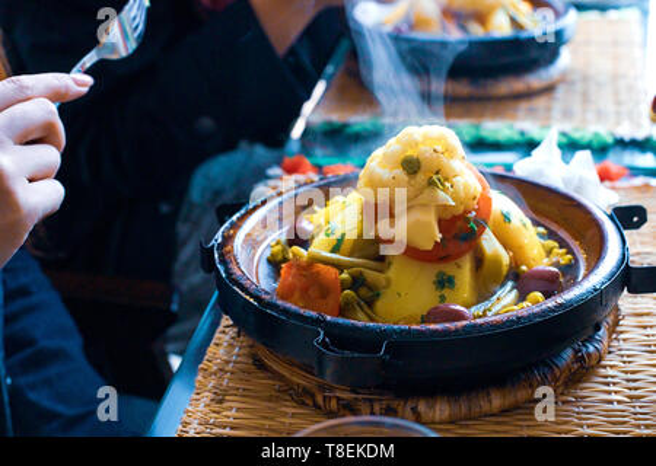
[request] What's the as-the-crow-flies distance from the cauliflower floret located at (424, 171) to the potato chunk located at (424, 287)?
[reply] Approx. 76 mm
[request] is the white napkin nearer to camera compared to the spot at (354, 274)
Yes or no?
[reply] No
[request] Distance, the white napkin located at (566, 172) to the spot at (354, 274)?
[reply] Approx. 220 mm
